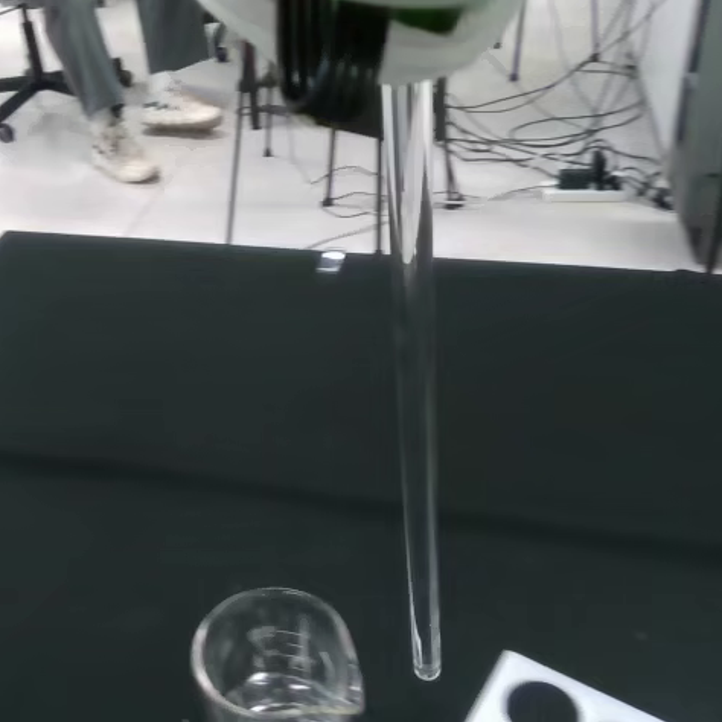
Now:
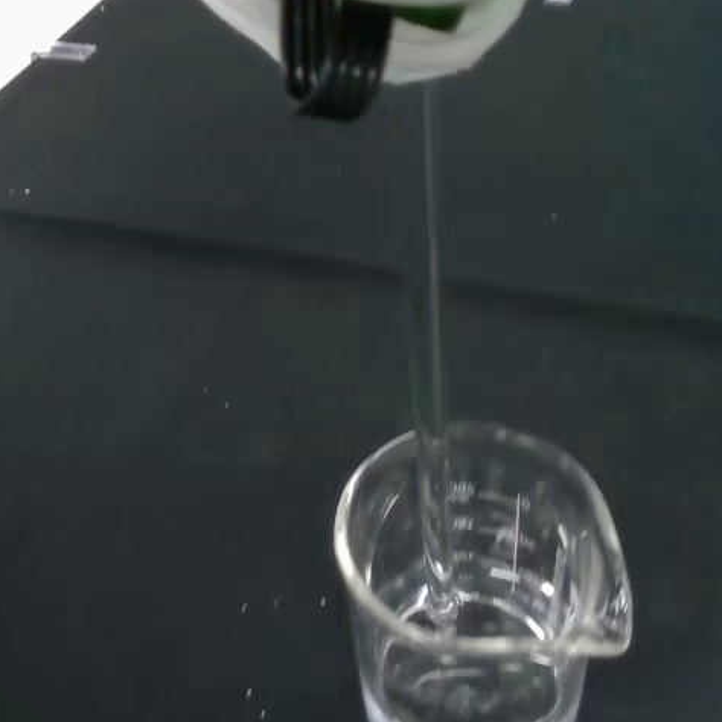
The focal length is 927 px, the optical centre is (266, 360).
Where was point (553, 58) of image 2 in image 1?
[325, 314]
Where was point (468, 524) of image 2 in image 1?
[274, 653]
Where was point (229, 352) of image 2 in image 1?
[104, 547]
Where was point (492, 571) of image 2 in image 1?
[293, 685]
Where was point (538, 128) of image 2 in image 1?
[317, 368]
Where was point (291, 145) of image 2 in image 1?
[140, 382]
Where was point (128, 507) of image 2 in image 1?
[37, 670]
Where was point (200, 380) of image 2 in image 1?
[83, 569]
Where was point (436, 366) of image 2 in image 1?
[254, 548]
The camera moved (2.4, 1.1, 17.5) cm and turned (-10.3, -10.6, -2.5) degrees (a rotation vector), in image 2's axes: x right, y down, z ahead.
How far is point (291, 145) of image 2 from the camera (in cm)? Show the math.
In image 1: (140, 382)
Lens distortion: small
With the camera's turn undone = (140, 382) rotated by (10.3, 10.6, 2.5) degrees = (315, 212)
Disparity in y = 212 - 145 = 67 px
Pixels from centre = 212 - 360 = -148 px
Depth = (focal length × move down - pixels from centre × move ahead) / disparity = (927 × 1.1 - (-148) × 17.5) / 67 = (1019.7 - (-2590)) / 67 = 3609.7 / 67 = 53.9 cm
